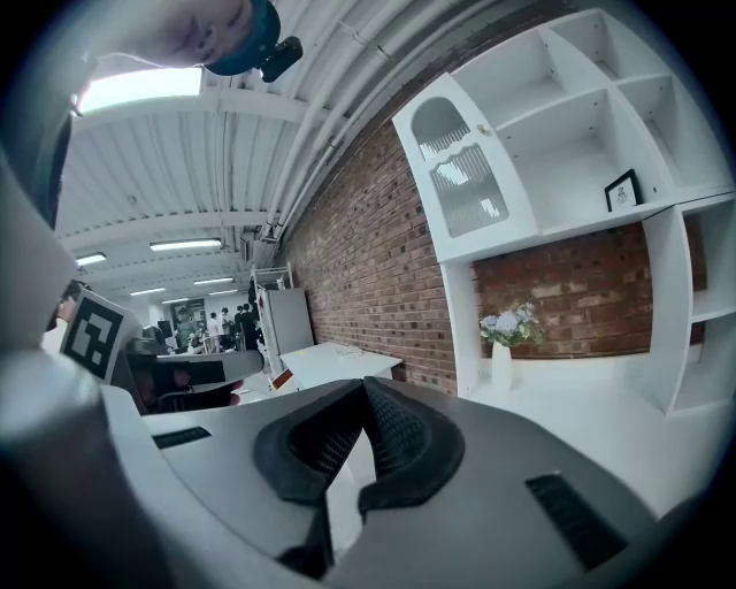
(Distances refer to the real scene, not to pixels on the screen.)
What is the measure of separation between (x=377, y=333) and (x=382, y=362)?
24.6 centimetres

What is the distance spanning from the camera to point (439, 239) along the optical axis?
509mm

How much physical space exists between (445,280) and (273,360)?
2390mm

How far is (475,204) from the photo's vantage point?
0.408 m

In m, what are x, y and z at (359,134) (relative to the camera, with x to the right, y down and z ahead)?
(-0.055, -1.294, 1.159)

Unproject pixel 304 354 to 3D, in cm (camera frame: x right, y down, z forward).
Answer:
(-60.3, 64.1, 158.3)

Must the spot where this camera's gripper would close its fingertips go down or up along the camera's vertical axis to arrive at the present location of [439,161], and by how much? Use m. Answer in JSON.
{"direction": "up", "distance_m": 0.457}

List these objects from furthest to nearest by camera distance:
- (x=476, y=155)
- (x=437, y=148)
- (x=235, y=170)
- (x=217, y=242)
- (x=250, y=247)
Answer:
(x=250, y=247) > (x=217, y=242) > (x=235, y=170) > (x=437, y=148) > (x=476, y=155)

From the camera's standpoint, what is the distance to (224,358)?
0.119 meters

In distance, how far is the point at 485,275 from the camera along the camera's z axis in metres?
0.671

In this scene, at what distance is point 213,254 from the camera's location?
124.98 inches

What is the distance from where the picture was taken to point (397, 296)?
1099mm

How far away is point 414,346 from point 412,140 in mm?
1047

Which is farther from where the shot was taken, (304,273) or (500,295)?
(304,273)

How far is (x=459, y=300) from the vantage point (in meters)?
0.566

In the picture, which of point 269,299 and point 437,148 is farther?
point 269,299

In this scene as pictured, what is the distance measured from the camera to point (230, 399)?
0.436ft

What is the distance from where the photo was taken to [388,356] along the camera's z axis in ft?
3.993

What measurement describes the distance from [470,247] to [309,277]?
6.815 ft

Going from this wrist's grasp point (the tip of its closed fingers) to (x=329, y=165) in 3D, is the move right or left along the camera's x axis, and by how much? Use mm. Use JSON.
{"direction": "left", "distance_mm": 359}

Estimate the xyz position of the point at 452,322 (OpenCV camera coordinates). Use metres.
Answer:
(0.283, 0.109, 0.528)

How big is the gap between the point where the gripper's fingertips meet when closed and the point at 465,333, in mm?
595

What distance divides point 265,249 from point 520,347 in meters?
3.905

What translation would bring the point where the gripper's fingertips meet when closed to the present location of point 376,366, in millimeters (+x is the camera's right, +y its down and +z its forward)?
(76, 446, 959)

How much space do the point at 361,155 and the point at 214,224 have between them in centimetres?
235.0

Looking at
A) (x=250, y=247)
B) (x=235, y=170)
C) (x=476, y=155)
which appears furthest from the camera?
(x=250, y=247)

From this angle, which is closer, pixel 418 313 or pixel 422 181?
pixel 422 181
